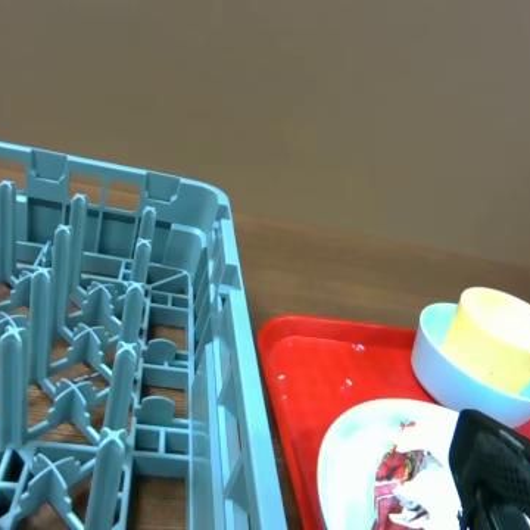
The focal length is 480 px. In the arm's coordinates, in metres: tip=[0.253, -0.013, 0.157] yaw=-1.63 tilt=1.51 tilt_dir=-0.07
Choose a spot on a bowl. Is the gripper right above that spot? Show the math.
Bowl: at (463, 392)
Spot straight below the gripper: below the picture
Gap right in the picture ≈ 0.220 m
Gap up in the picture ≈ 0.199 m
Picture right, in the arm's axes = (cos(yaw), sin(yaw)) = (cos(-1.63), sin(-1.63)) = (-0.059, -0.998)
Picture up, in the arm's axes = (-sin(yaw), cos(yaw)) = (0.998, -0.059)
Move = gap right × picture right + gap up × picture up = 0.220 × (-0.059, -0.998) + 0.199 × (0.998, -0.059) = (0.186, -0.231) m
Target = tip + move = (0.253, -0.013) + (0.186, -0.231) = (0.439, -0.244) m
Distance to move = √(0.186² + (-0.231)²) = 0.297 m
Lined up (within 0.02 m)? 0.297 ≥ 0.02, so no
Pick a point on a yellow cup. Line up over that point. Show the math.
Yellow cup: at (505, 339)
Spot straight below the gripper: below the picture
Gap right in the picture ≈ 0.227 m
Gap up in the picture ≈ 0.201 m
Picture right, in the arm's axes = (cos(yaw), sin(yaw)) = (cos(-1.63), sin(-1.63)) = (-0.059, -0.998)
Picture up, in the arm's axes = (-sin(yaw), cos(yaw)) = (0.998, -0.059)
Move = gap right × picture right + gap up × picture up = 0.227 × (-0.059, -0.998) + 0.201 × (0.998, -0.059) = (0.187, -0.238) m
Target = tip + move = (0.253, -0.013) + (0.187, -0.238) = (0.440, -0.251) m
Distance to move = √(0.187² + (-0.238)²) = 0.303 m
Already lined up (within 0.02 m)? 0.303 ≥ 0.02, so no
